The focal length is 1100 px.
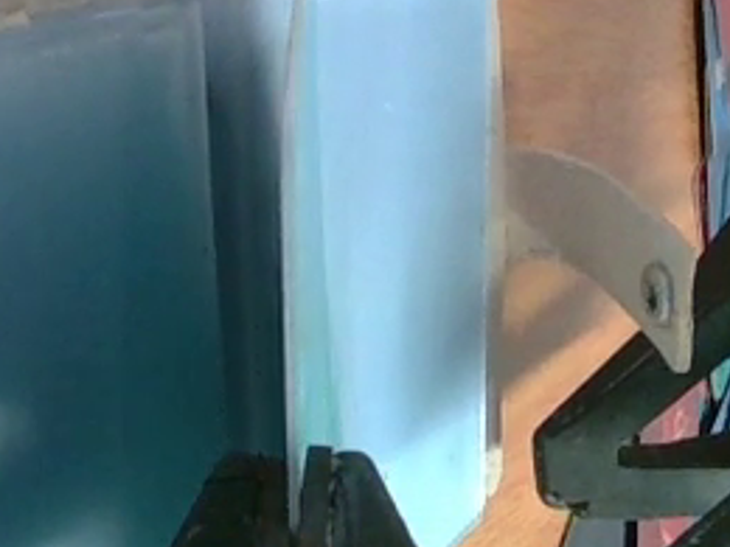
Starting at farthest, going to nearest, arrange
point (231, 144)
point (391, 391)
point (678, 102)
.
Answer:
point (678, 102), point (391, 391), point (231, 144)

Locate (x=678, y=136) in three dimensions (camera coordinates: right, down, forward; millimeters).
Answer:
(83, -37, 297)

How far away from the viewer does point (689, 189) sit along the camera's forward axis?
313mm

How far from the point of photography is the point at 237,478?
0.09 m

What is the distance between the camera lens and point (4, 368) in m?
0.10

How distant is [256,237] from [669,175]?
0.19m

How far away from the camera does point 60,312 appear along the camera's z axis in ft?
0.33

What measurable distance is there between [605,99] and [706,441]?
7.6 cm

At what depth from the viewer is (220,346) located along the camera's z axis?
0.405 feet

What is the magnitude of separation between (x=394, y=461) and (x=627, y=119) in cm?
12.7

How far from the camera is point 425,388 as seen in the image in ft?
0.56

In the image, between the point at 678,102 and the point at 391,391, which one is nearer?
the point at 391,391

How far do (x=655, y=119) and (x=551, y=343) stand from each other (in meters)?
0.07

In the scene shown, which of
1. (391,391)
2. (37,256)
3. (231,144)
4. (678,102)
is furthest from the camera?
(678,102)

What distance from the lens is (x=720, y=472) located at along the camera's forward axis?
0.690 ft

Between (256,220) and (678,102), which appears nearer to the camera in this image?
(256,220)

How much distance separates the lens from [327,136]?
0.447 ft

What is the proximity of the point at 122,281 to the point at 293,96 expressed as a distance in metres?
0.03

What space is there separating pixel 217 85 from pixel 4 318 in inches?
1.42

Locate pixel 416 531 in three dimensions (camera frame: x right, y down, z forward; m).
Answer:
(0.008, 0.039, 0.176)

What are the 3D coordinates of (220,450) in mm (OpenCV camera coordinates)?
(-16, 19, 126)

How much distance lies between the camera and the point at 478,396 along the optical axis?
19.0cm
